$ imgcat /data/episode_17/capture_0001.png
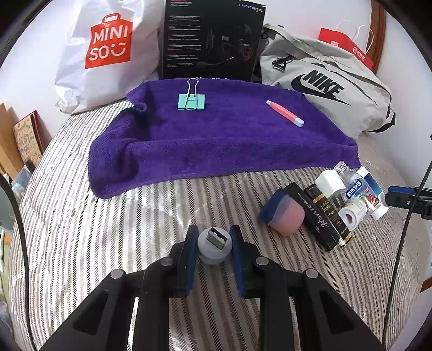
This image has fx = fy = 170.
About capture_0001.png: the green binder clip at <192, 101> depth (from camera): 9.2 inches.
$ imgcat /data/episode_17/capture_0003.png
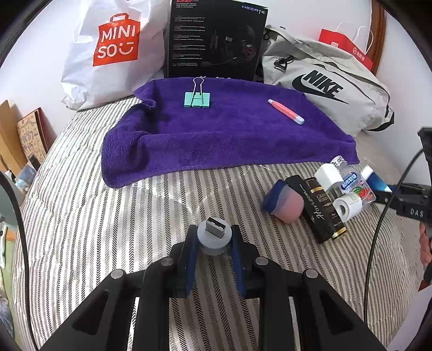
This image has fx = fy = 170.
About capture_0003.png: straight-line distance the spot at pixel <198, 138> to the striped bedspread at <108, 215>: 4.4 inches.
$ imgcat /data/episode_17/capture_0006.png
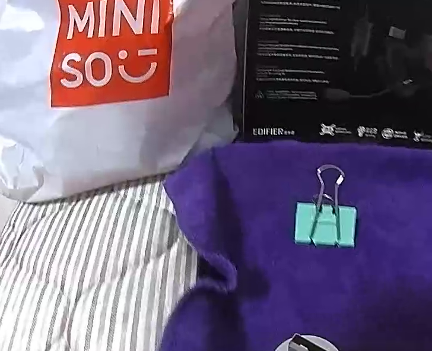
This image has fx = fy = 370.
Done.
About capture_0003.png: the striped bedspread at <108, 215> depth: 5.1 inches.
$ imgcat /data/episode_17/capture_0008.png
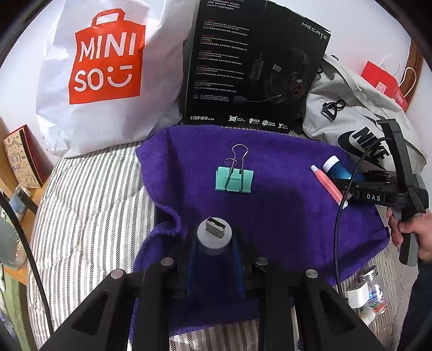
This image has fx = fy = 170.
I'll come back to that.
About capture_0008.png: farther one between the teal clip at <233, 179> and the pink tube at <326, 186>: The pink tube.
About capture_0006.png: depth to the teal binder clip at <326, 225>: 9.4 inches.
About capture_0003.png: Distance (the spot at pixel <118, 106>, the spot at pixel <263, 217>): 12.6 inches.
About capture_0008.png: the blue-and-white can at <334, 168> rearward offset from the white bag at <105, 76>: 4.5 inches.
